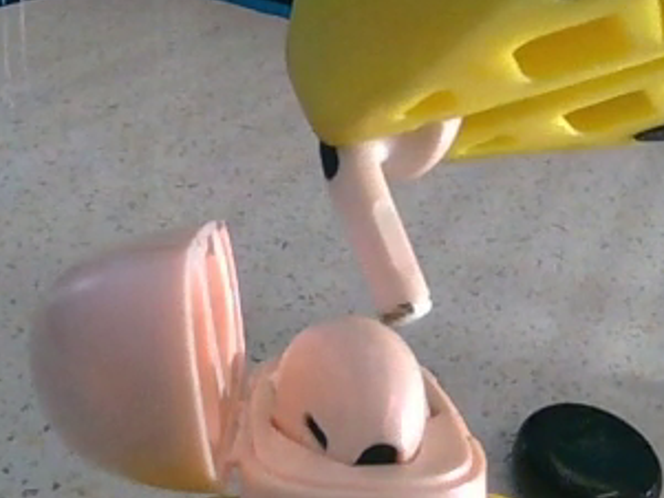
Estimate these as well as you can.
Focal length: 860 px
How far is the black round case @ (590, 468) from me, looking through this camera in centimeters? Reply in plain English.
Close to 27.5 centimetres.
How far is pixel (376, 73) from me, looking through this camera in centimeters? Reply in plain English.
Close to 8.6 centimetres.
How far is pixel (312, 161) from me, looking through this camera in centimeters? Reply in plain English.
Close to 48.7 centimetres.
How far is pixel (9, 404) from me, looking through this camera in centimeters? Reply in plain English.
Close to 29.4 centimetres.
